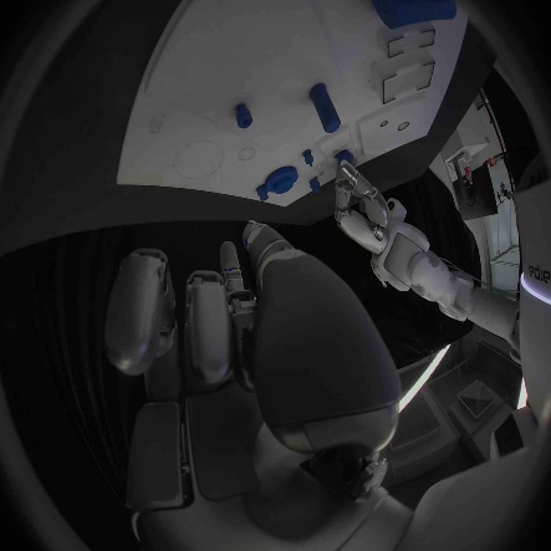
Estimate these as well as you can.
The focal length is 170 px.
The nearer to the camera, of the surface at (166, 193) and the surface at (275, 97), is the surface at (275, 97).
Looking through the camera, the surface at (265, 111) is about 13.4 centimeters away.
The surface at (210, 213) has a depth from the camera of 34.5 centimeters.
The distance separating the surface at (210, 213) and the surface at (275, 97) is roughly 26.7 centimeters.
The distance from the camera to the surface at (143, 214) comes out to 22.7 centimeters.
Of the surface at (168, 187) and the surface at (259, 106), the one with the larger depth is the surface at (168, 187).
